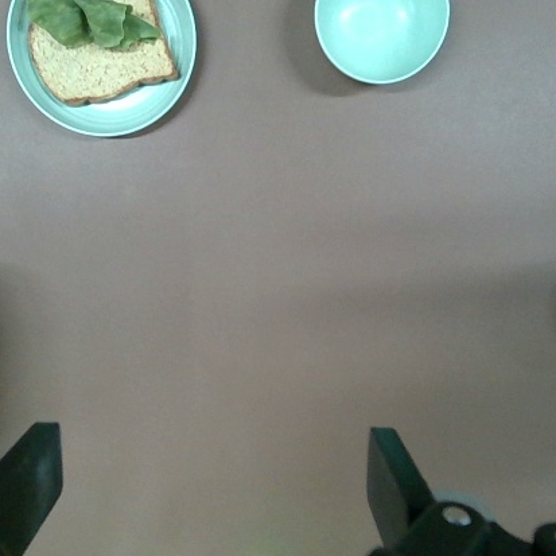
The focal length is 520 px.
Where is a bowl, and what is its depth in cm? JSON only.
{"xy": [383, 0], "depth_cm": 55.2}
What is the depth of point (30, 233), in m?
0.602
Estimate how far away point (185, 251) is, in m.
0.608
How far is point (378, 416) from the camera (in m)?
0.648
